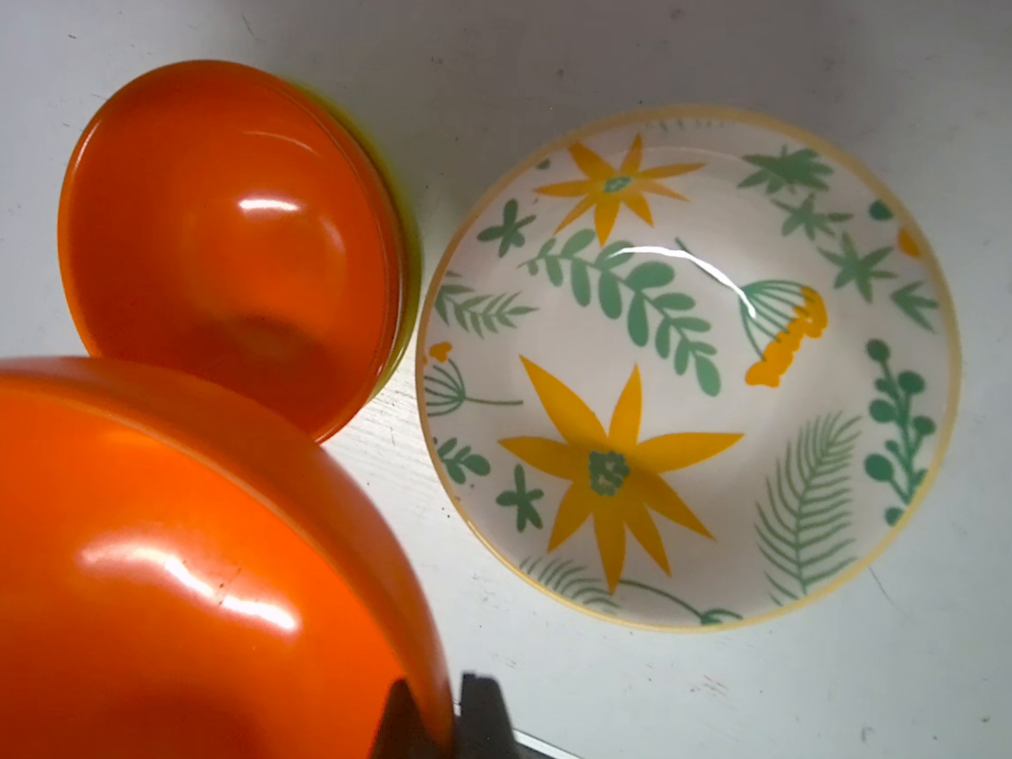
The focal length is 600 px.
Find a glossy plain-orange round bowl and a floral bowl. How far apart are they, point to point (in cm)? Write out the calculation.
Glossy plain-orange round bowl: pixel (78, 608), depth ≈ 12.2 cm
Floral bowl: pixel (692, 366), depth ≈ 18.6 cm
Offset in the image plane ≈ 15.9 cm
Depth offset = 18.6 - 12.2 = 6.4 cm
Total distance = sqrt(offset in the image plane^2 + depth offset^2) = sqrt(15.9^2 + 6.4^2) = 17.1 cm
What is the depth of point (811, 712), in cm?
25.8
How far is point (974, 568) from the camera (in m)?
0.226
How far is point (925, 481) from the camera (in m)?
0.140
